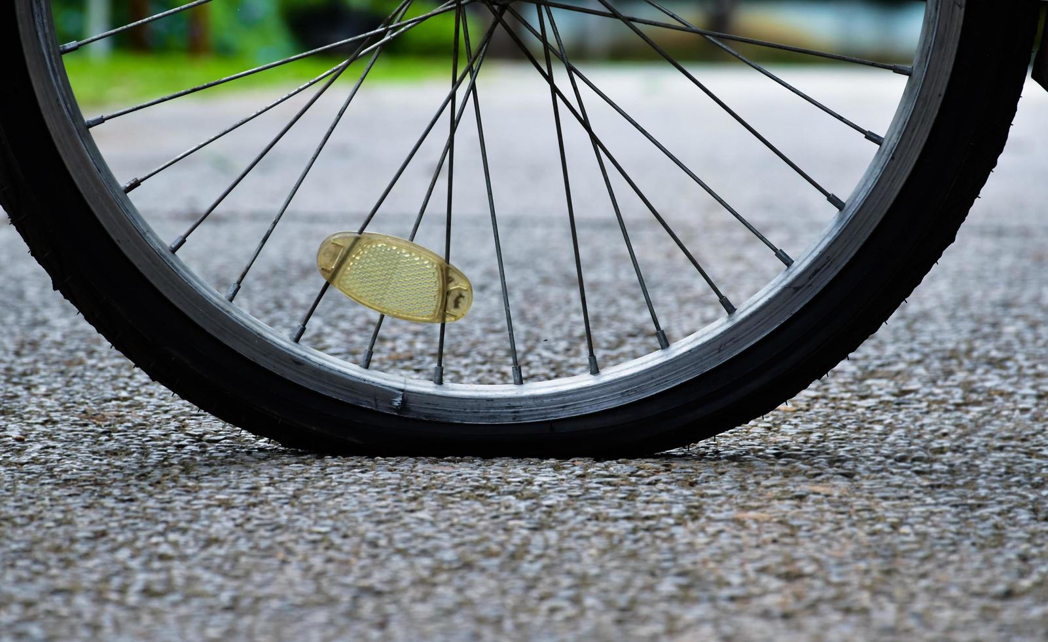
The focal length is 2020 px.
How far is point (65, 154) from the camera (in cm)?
109.5
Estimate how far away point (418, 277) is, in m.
1.159
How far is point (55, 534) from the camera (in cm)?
103.2
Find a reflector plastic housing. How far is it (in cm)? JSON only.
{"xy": [394, 277], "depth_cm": 115.8}
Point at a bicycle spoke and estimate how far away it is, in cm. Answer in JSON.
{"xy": [495, 226], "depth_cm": 117.7}
